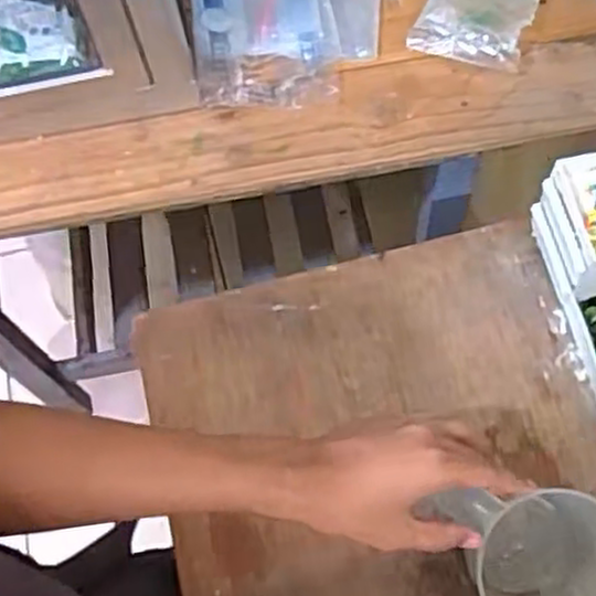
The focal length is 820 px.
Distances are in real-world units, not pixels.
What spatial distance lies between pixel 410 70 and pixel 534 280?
0.211m

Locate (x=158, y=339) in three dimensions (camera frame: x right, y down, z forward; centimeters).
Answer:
(-11.4, 3.3, 69.3)

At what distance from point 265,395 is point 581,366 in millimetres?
259

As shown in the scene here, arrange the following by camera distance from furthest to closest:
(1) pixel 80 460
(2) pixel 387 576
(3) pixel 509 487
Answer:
1. (2) pixel 387 576
2. (3) pixel 509 487
3. (1) pixel 80 460

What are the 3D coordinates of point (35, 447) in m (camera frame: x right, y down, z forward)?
(-0.136, 0.077, 0.447)

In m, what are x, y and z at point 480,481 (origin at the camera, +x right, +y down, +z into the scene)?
(0.110, 0.110, 0.492)

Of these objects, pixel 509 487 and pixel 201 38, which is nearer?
pixel 509 487

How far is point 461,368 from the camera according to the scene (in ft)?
2.193

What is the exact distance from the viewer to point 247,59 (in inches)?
26.90

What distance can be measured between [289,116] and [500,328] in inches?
9.79

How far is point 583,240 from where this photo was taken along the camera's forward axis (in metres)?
0.613

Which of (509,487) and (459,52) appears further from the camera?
(459,52)

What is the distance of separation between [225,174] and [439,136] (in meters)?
0.177

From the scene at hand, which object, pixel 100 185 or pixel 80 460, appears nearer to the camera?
pixel 80 460

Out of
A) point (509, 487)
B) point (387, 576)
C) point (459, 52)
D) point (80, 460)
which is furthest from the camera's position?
point (459, 52)

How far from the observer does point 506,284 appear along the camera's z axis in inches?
27.53

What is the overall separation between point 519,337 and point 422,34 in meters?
0.270

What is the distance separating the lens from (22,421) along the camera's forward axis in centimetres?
44.8

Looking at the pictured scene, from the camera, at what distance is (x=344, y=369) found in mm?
673

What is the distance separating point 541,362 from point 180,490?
338mm

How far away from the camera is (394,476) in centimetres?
47.8

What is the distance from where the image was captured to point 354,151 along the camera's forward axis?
2.177 feet

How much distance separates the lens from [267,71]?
0.685m
